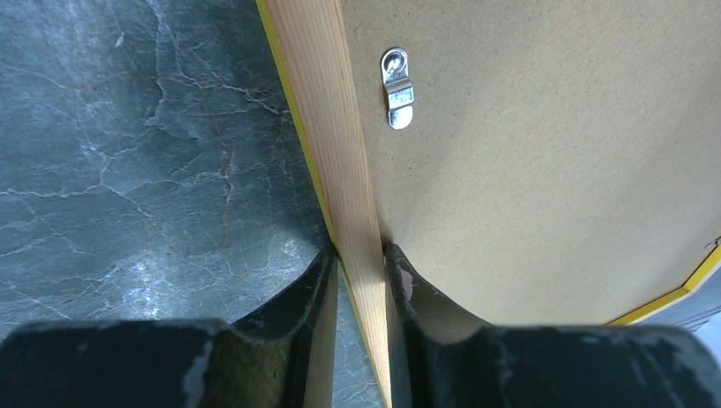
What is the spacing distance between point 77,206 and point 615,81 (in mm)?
189

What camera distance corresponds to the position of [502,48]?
0.375 feet

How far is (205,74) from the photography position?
9.2 centimetres

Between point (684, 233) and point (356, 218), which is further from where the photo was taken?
point (684, 233)

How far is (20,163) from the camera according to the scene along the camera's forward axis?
8.9cm

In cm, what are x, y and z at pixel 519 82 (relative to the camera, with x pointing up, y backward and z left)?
(4.2, -12.6, -5.3)

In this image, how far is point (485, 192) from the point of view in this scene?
6.20 inches

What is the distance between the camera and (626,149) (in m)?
0.17

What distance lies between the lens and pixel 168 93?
92mm

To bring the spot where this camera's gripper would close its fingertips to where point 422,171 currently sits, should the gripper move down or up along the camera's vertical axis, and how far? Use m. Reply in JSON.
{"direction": "up", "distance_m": 0.031}

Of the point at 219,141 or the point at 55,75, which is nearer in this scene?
the point at 55,75

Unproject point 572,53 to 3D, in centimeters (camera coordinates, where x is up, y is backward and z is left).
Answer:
(5.2, -12.5, -7.1)

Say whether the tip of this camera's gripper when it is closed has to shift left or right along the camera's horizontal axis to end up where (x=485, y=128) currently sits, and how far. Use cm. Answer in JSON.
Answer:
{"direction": "right", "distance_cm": 4.5}

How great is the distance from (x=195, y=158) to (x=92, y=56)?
34mm

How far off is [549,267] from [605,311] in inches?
6.15

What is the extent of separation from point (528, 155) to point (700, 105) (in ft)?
0.32

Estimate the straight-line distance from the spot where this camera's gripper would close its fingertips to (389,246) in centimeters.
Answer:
1.2

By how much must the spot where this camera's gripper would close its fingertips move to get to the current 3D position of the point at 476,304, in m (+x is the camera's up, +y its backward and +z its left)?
(-0.043, -0.076, -0.070)

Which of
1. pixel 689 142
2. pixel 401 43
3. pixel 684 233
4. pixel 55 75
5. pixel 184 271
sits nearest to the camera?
pixel 55 75

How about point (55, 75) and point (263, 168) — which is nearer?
point (55, 75)

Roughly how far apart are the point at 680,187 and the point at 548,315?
0.411 feet

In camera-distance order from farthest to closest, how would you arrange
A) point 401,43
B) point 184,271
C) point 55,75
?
point 184,271, point 401,43, point 55,75

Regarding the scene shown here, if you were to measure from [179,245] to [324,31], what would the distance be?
0.08m

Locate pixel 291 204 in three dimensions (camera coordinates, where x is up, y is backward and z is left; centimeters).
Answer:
(0.0, -12.9, 2.6)

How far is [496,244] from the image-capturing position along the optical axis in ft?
0.62

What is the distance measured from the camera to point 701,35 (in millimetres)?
144

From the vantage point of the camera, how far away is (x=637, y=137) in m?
0.17
